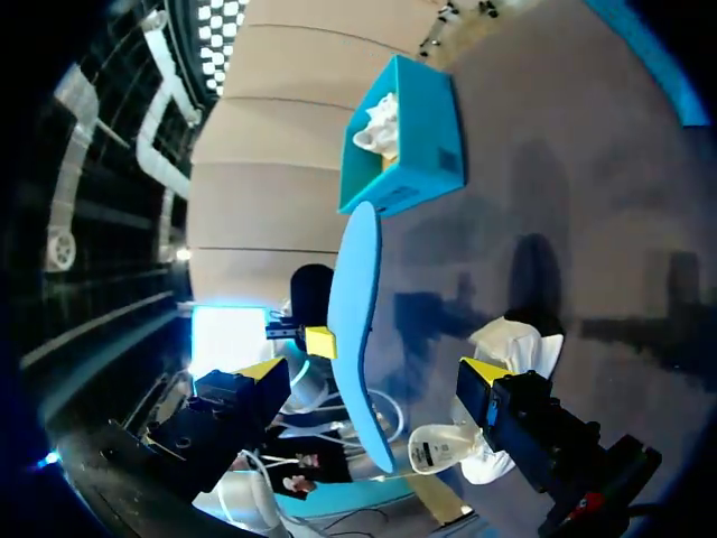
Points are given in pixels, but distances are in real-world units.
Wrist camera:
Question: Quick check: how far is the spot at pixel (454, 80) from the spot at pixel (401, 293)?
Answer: about 551 mm

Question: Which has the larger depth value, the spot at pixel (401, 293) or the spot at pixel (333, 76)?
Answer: the spot at pixel (333, 76)

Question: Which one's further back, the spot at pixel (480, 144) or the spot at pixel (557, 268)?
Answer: the spot at pixel (480, 144)

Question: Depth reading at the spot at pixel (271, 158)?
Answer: about 1483 mm

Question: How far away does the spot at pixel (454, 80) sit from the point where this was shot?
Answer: about 371 mm

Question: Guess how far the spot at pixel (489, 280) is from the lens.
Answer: about 345 mm

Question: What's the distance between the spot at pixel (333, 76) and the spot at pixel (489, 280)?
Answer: about 2186 mm

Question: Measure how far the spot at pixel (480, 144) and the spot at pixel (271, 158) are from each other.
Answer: about 1618 mm

